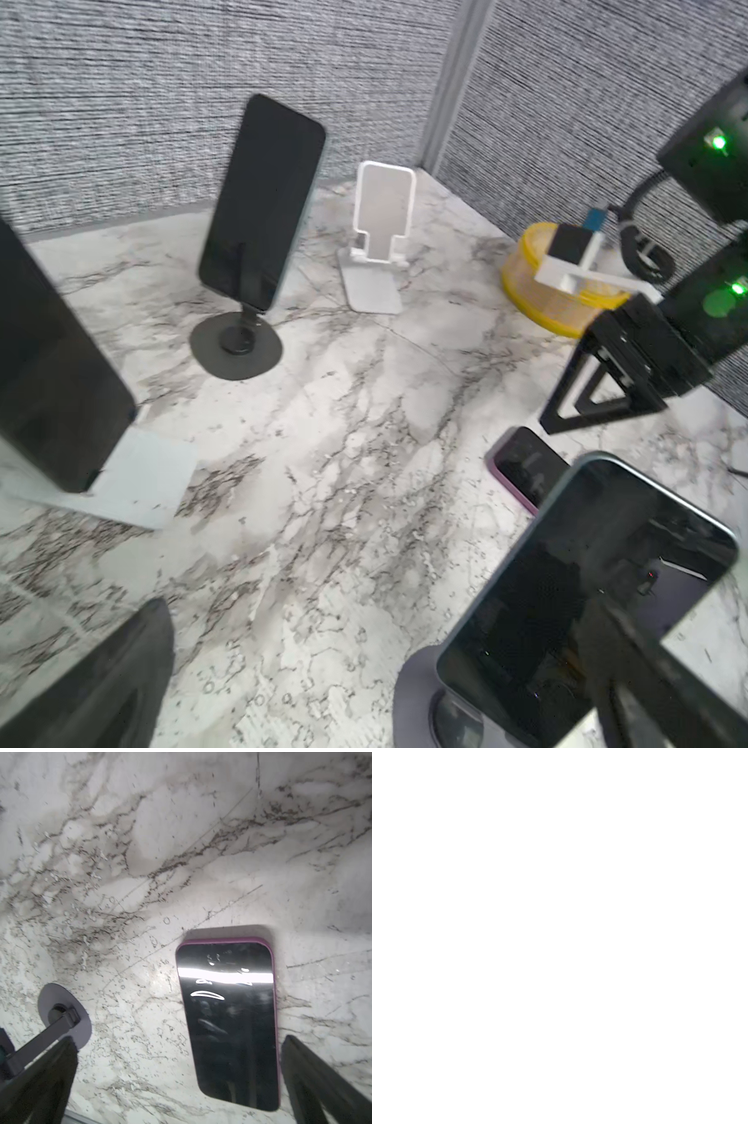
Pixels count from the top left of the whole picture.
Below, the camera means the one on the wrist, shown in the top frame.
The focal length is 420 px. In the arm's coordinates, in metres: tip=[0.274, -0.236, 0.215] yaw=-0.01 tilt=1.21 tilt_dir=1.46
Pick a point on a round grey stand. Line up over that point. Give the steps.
Round grey stand: pixel (417, 702)
Going straight down, the gripper lands at: (279, 727)
Offset right in the picture ~ 0.087 m
Offset up in the picture ~ 0.014 m
Picture right, in the arm's axes = (cos(yaw), sin(yaw)) = (cos(-0.01), sin(-0.01)) = (1.000, -0.010)
Picture up, in the arm's axes = (-sin(yaw), cos(yaw)) = (0.010, 1.000)
Move = offset right * picture right + offset up * picture up = 0.087 * (1.000, -0.010) + 0.014 * (0.010, 1.000) = (0.087, 0.013) m
Target = tip + move = (0.274, -0.236) + (0.087, 0.013) = (0.361, -0.223) m
Length of the move = sqrt(0.087**2 + 0.013**2) = 0.088 m
Lined up to begin with (within 0.02 m)? 0.088 >= 0.02, so no
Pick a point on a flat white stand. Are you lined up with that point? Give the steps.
Flat white stand: pixel (146, 479)
Going straight down, the gripper lands at: (279, 727)
Offset right in the picture ~ -0.114 m
Offset up in the picture ~ 0.130 m
Picture right, in the arm's axes = (cos(yaw), sin(yaw)) = (cos(-0.01), sin(-0.01)) = (1.000, -0.010)
Picture up, in the arm's axes = (-sin(yaw), cos(yaw)) = (0.010, 1.000)
Move = offset right * picture right + offset up * picture up = -0.114 * (1.000, -0.010) + 0.130 * (0.010, 1.000) = (-0.113, 0.131) m
Target = tip + move = (0.274, -0.236) + (-0.113, 0.131) = (0.161, -0.105) m
Length of the move = sqrt((-0.113)**2 + 0.131**2) = 0.173 m
Lined up (within 0.02 m)? 0.173 >= 0.02, so no
